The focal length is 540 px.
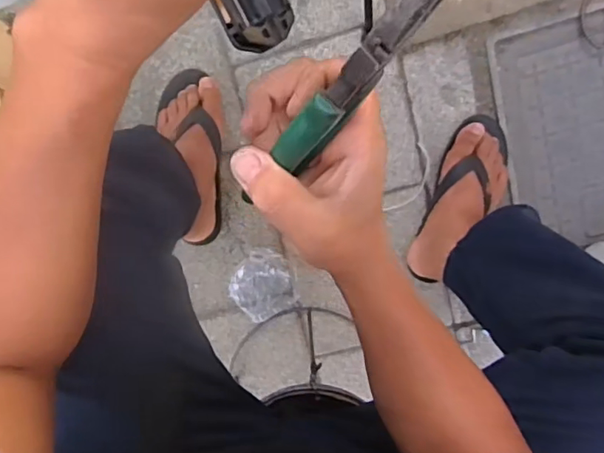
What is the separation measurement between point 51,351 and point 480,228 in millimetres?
576

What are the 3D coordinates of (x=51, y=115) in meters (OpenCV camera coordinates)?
(-0.133, -0.058, 0.287)

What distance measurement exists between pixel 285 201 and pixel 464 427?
9.35 inches

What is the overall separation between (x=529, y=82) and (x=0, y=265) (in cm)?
81.9

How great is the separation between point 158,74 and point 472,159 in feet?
1.605

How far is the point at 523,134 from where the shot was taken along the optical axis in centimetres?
89.3

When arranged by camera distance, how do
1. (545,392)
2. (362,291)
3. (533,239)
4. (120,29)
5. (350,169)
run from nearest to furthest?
(120,29) → (350,169) → (362,291) → (545,392) → (533,239)

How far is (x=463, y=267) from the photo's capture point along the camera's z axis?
2.426ft

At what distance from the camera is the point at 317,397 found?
669 millimetres

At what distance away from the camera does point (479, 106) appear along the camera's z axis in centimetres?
89.5

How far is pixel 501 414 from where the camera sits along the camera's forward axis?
0.425 metres

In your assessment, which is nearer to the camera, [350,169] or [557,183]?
[350,169]

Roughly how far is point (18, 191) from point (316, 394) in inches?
18.79

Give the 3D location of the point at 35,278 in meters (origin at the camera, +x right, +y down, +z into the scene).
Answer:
(-0.153, 0.030, 0.300)

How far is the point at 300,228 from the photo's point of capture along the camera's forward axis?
0.302 meters

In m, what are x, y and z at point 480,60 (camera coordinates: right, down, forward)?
(0.264, -0.243, 0.870)

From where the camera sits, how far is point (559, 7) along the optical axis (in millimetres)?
860

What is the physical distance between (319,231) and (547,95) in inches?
28.27

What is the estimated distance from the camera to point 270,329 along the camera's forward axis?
0.925 metres

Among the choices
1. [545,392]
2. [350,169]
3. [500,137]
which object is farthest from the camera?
[500,137]

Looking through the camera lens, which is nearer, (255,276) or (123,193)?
(123,193)

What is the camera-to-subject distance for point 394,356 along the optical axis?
1.336 feet

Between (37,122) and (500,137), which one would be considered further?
(500,137)
